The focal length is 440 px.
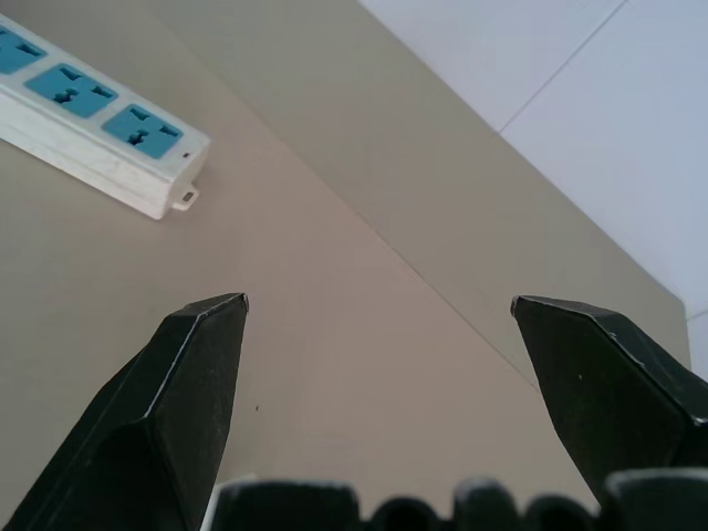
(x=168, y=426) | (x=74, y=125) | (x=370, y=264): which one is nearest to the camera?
(x=168, y=426)

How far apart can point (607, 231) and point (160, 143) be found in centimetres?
66.7

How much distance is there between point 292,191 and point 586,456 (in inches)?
12.29

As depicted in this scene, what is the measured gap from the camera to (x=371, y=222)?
387 millimetres

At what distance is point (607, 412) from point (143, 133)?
0.270m

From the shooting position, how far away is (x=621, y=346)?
67 mm

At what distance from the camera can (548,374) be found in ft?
0.287

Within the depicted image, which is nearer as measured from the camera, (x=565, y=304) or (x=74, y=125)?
(x=565, y=304)

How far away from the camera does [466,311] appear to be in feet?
1.260

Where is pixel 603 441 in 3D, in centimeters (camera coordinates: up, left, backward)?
(-2.9, -4.2, -7.0)

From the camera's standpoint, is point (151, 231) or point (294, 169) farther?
point (294, 169)

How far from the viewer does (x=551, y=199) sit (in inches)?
22.29

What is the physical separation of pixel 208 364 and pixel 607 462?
0.223ft

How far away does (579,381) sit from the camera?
0.076m

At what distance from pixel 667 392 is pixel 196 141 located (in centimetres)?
27.5

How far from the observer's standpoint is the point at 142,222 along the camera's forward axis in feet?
0.867

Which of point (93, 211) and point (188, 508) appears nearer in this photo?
point (188, 508)

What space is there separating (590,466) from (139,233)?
25.3 cm

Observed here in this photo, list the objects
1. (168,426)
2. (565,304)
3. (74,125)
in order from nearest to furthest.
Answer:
1. (168,426)
2. (565,304)
3. (74,125)

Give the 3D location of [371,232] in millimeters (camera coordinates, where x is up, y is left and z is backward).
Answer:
(28, -20, -384)

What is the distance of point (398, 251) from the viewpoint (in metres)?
0.385

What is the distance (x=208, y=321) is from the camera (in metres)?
0.078

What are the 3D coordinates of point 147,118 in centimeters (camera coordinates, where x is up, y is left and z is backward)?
(8.8, 12.1, -26.3)
